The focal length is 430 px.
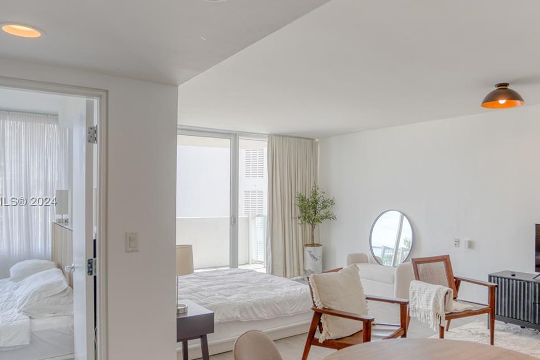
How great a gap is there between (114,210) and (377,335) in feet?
6.63

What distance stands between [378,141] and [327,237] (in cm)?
209

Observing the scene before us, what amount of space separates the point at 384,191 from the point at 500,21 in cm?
441

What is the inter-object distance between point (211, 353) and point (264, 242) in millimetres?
4005

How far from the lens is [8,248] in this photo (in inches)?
219

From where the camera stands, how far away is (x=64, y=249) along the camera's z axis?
503cm

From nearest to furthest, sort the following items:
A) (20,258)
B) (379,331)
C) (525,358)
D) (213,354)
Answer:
(525,358)
(379,331)
(213,354)
(20,258)

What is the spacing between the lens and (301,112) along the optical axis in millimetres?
5681

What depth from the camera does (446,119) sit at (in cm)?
582

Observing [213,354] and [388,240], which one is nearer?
[213,354]

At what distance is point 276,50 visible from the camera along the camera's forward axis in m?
3.37

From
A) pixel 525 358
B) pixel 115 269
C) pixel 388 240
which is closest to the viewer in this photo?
pixel 525 358

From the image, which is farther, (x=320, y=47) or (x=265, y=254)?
(x=265, y=254)

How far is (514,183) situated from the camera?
4970 millimetres

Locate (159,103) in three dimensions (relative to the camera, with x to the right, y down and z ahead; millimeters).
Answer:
(-658, -462, 2796)

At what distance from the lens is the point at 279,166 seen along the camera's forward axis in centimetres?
772

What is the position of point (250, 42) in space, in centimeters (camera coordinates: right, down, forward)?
(-8, -62, 203)

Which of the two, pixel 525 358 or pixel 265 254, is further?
pixel 265 254

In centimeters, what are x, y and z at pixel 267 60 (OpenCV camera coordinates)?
(0, -97, 363)

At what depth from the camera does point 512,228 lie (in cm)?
495

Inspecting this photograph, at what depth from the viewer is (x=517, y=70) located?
3.49 m

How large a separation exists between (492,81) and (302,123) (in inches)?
122

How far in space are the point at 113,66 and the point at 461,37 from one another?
2.19 m
